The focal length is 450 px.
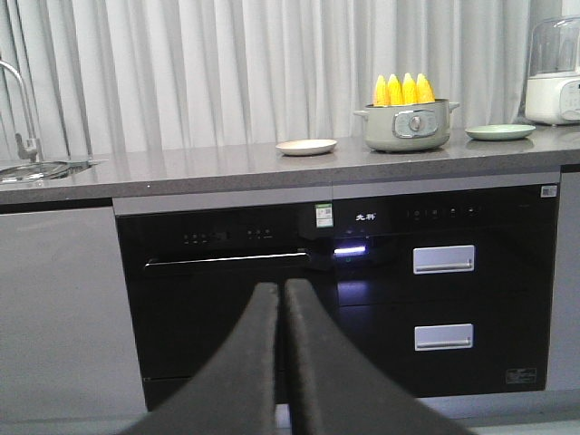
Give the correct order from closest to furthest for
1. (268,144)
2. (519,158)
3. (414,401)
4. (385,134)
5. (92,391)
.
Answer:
1. (414,401)
2. (519,158)
3. (385,134)
4. (92,391)
5. (268,144)

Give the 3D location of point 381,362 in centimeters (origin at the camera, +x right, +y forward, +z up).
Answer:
(30.6, 130.7, -47.9)

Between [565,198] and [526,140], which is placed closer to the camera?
[565,198]

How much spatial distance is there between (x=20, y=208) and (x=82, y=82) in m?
0.730

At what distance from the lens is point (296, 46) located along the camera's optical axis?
5.527 feet

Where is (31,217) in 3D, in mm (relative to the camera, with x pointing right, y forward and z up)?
(-650, 1200, -55)

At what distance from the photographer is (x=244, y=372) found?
0.245 feet

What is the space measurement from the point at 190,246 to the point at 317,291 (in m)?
0.372

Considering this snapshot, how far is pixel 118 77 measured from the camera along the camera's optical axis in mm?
1746

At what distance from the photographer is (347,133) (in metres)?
1.759

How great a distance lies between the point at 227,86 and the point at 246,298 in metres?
0.865

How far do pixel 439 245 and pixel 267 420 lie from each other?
1.237m

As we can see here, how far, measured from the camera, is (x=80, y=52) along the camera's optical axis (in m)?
1.724

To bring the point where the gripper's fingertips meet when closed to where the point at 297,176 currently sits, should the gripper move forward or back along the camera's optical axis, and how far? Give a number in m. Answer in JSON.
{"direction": "forward", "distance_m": 1.044}

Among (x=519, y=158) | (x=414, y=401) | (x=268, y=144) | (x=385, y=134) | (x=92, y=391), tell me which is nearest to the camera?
(x=414, y=401)

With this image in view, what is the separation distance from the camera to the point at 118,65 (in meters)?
1.734

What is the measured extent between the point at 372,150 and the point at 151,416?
53.09 inches

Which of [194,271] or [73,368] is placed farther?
[73,368]

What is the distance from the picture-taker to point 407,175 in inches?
45.48

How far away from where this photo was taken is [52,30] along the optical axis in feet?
5.566

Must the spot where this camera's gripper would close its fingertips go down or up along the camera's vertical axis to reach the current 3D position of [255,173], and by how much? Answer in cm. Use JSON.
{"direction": "up", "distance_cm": 9.2}

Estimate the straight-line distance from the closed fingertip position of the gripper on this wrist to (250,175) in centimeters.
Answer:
105.4

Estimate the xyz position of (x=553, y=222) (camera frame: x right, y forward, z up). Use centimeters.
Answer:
(72.8, 118.7, -6.7)

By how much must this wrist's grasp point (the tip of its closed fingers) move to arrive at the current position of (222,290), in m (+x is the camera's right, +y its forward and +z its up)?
(-0.150, 1.121, -0.228)

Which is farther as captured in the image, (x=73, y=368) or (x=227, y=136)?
(x=227, y=136)

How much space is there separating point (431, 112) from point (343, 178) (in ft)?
1.018

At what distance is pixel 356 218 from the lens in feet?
3.926
